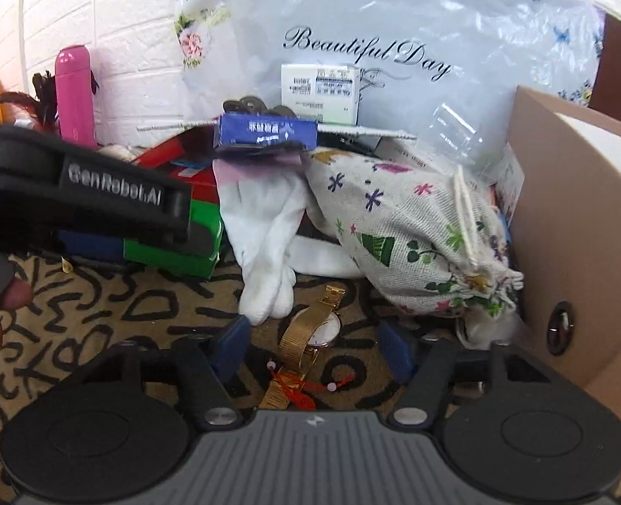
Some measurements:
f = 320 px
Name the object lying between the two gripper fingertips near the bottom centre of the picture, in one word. Watch
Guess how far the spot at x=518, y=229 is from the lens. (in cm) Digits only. 21.2
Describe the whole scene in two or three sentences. A black gripper with blue fingertips reaches over a brown surface covered in black lettering, with a gold watch and a red string lying in front of it. Behind the watch is a pile of items including white gloves, a patterned drawstring bag and several small boxes, with a cardboard box on the right. A pink bottle, a white brick-patterned wall and a plastic bag printed with "Beautiful Day" are in the background.
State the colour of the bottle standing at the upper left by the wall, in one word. Pink
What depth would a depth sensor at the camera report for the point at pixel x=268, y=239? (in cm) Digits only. 19.7
